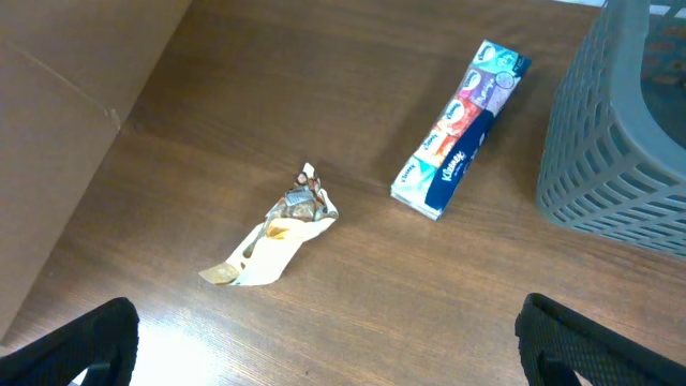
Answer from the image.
Q1. For the basket near column 611, row 193, what's the left/right correction for the gripper? Reply in plain English.
A1. 22.7cm right to line up with the basket near column 611, row 193.

Q2. tool tip to the wrapper near column 303, row 213, distance please
Tell me briefly.
A2. 35.8cm, roughly.

Q3. Tell me how much farther the gripper must advance to line up with the basket near column 611, row 193. Tell me briefly.
A3. Approx. 19.2cm.

